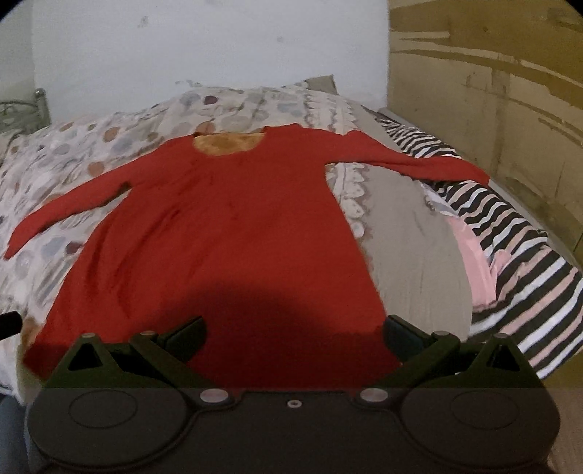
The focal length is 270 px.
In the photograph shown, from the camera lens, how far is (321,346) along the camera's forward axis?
7.74 inches

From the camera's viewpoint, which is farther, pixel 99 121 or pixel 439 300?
pixel 99 121

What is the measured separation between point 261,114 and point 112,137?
0.420 metres

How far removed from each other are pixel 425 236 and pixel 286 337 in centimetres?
21.5

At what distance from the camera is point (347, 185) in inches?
16.12

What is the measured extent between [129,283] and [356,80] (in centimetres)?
153.9

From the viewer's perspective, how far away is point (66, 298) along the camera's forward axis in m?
0.248

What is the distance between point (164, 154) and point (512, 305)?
65.8cm

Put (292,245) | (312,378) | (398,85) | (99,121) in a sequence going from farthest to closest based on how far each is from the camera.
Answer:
(398,85)
(99,121)
(292,245)
(312,378)

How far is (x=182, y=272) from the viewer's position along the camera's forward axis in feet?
0.878

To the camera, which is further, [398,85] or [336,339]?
[398,85]

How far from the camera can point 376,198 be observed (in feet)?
1.248

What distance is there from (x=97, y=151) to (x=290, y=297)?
2.309ft

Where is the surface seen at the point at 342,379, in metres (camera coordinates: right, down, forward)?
(0.034, 0.092, 0.178)

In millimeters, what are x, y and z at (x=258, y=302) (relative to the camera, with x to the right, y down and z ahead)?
(-32, 44, 231)

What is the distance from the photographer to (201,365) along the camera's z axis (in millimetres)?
189

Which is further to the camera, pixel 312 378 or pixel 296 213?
pixel 296 213

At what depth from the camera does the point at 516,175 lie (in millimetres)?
546

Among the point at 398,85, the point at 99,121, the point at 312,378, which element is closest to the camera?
the point at 312,378

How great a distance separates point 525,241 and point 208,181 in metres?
0.510

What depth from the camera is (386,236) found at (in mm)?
306

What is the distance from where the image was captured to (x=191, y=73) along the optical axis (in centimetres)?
121.7

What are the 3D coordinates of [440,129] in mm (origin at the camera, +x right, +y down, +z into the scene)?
(581, -489, 901)
